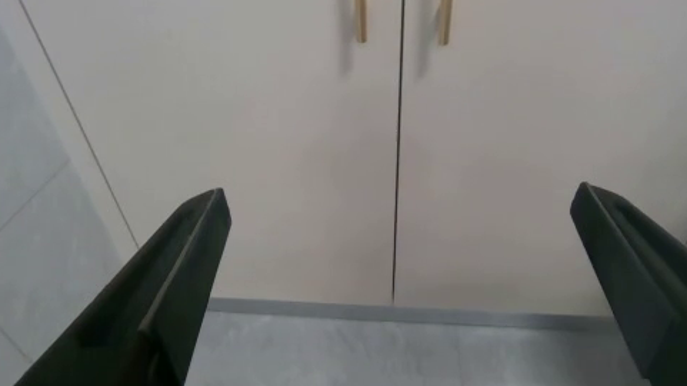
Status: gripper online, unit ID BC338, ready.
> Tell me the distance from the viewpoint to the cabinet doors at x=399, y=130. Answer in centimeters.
about 54.9 centimeters
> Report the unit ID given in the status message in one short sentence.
The unit ID is BC338.
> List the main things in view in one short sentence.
Two pale cabinet doors with handles, grey tiled surfaces and two dark gripper fingers are in view.
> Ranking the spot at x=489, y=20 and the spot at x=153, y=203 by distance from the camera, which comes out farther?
the spot at x=153, y=203
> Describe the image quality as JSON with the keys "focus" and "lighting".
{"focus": "slightly soft", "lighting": "dim and diffuse"}
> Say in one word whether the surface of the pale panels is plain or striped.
Plain
